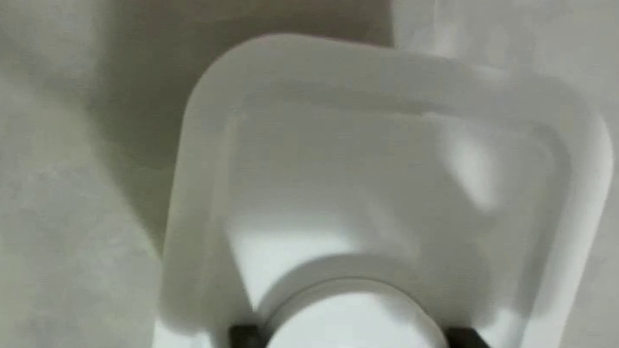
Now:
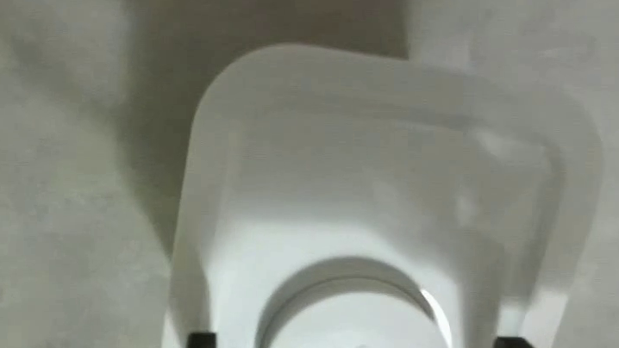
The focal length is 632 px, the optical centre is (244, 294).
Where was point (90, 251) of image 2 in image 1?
[67, 226]
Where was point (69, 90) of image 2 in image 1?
[35, 61]
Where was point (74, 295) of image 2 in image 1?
[54, 272]
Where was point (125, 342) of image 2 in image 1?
[108, 317]
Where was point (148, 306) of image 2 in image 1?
[129, 279]
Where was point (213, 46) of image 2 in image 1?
[180, 10]
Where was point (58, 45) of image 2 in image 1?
[21, 14]
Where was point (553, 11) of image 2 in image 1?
out of view
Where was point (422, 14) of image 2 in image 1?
out of view
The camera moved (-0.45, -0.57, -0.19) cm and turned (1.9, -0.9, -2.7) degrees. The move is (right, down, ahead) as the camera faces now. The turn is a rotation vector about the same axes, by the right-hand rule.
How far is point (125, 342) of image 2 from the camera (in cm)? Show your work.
In image 1: (108, 317)
Lens distortion: small
With the camera's turn undone = (108, 317) rotated by (-1.9, 0.9, 2.7) degrees = (117, 332)
Disparity in y = 332 - 342 = -10 px
Pixels from centre = 332 - 294 = 38 px
Depth = (focal length · move down - pixels from centre · move ahead) / disparity = (632 · (-0.57) - 38 · (-0.19)) / (-10) = (-360.24 - (-7.22)) / (-10) = -353.02 / (-10) = 35.3 cm
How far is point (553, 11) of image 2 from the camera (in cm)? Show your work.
In image 1: out of view, so can't triangulate
Depth ≈ 29.4 cm
